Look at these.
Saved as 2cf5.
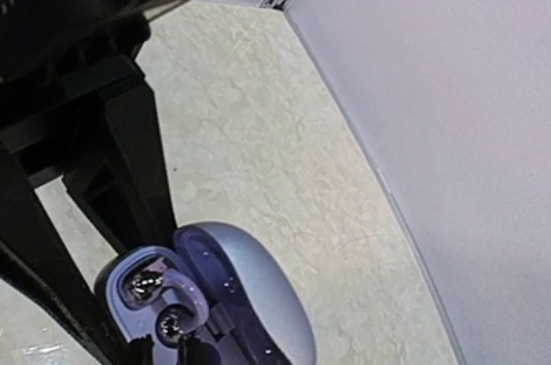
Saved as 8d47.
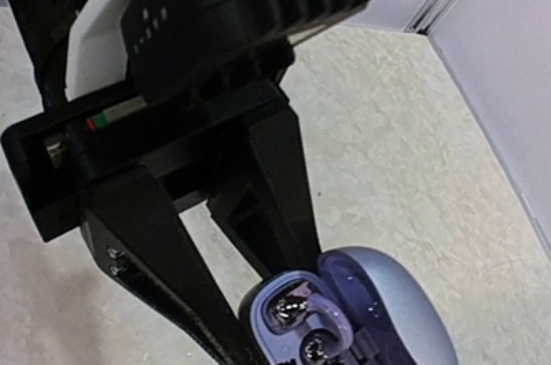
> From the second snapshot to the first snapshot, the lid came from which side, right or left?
Right.
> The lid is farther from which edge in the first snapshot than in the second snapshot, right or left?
Right.
